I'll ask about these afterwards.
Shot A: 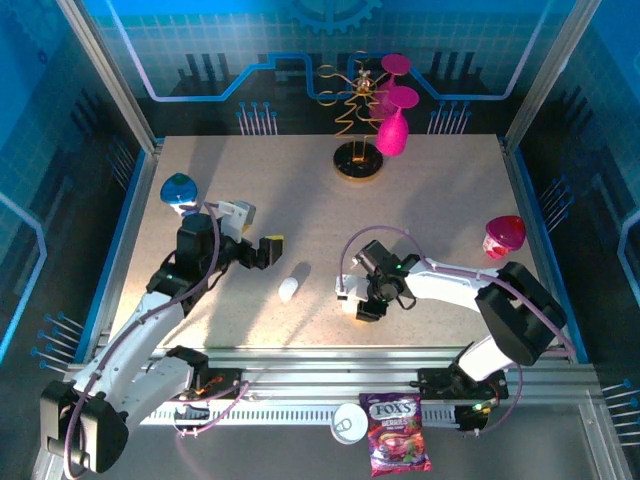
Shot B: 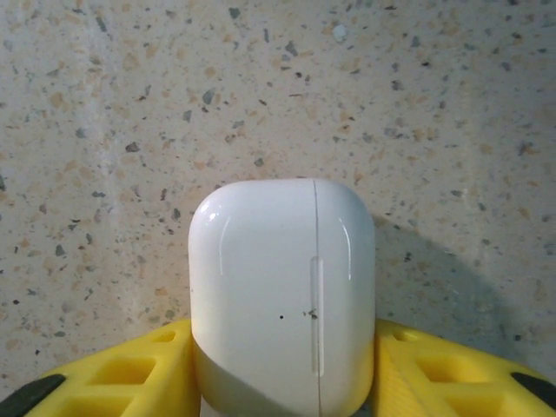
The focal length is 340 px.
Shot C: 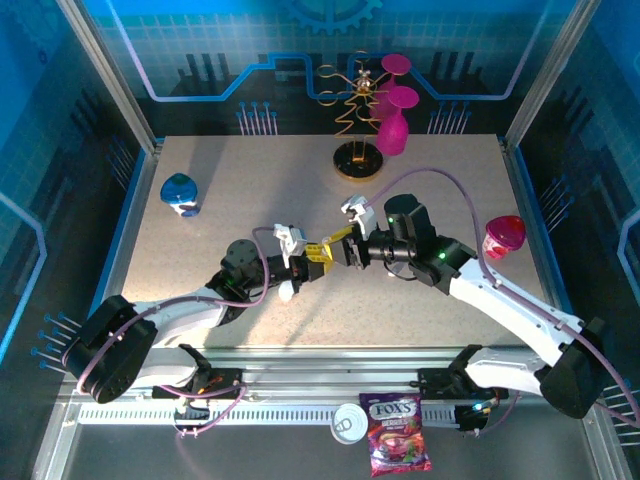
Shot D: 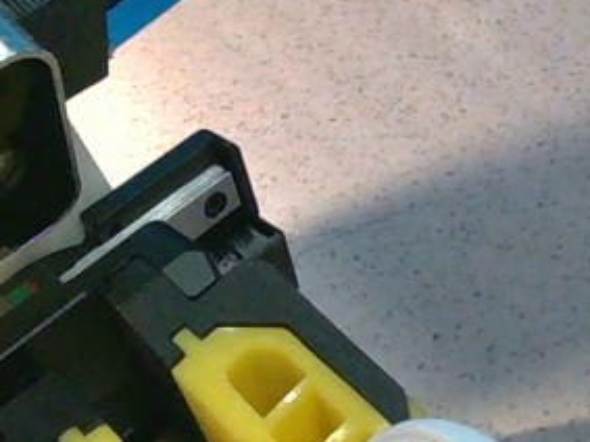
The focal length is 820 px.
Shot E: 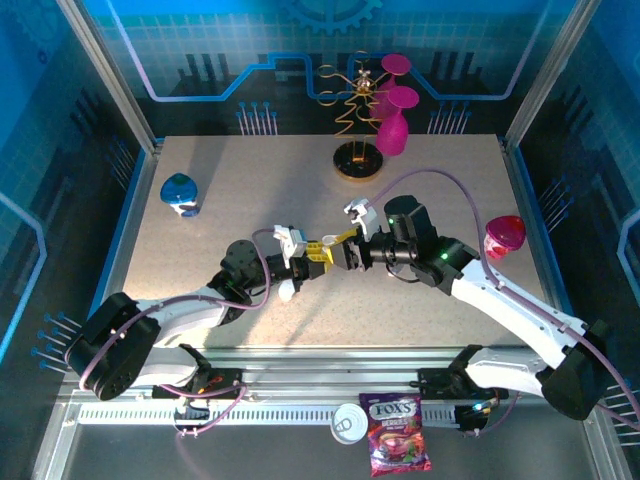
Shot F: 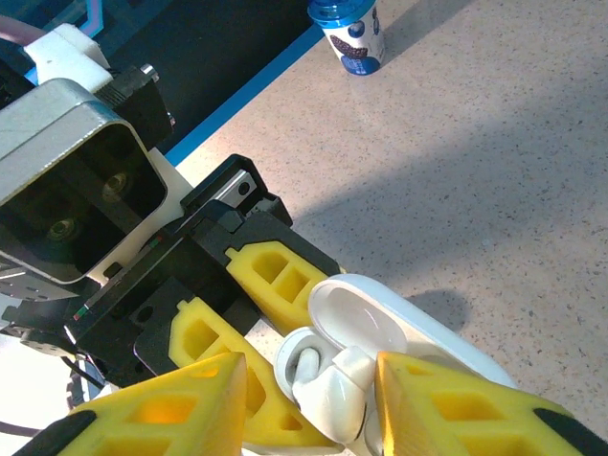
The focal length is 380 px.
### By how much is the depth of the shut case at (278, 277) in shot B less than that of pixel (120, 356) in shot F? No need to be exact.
59 millimetres

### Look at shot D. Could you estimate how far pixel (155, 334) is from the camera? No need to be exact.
roughly 135 millimetres

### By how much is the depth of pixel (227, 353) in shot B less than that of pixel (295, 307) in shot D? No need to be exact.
64 millimetres

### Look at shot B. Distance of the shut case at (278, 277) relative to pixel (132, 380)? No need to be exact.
roughly 38 millimetres

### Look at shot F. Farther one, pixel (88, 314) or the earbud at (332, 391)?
pixel (88, 314)

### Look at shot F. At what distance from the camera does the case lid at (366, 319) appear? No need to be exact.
roughly 99 millimetres

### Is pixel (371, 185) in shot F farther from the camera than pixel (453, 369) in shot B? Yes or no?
yes

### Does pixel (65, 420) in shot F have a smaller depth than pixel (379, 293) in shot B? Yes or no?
yes

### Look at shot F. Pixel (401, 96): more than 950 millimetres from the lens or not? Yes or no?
no

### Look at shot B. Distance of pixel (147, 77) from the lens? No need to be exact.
roughly 90 millimetres

